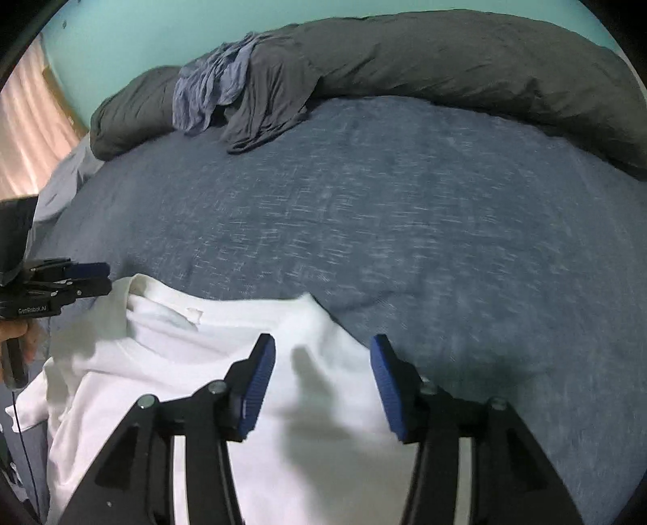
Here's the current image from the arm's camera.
Tell me the distance from the viewpoint to the point at (416, 93). Measure in cm. Answer in a sentence.
Answer:
From the viewpoint of this photo, the point at (416, 93) is 32.4 cm away.
Tell me the distance between the camera and the point at (197, 151). Measure in cm. Answer in a sentence.
Answer:
Measured from the camera, the point at (197, 151) is 38.5 cm away.
Find the distance between the point at (219, 367) and the camera. Measure in cm. Answer in a sentence.
Answer:
The distance between the lens and the point at (219, 367) is 15.4 cm.
